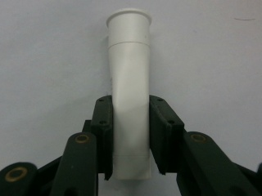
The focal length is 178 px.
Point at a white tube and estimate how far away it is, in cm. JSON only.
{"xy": [130, 82], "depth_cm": 7.9}
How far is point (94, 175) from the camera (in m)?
0.05
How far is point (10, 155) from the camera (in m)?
0.10
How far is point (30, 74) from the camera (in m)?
0.11
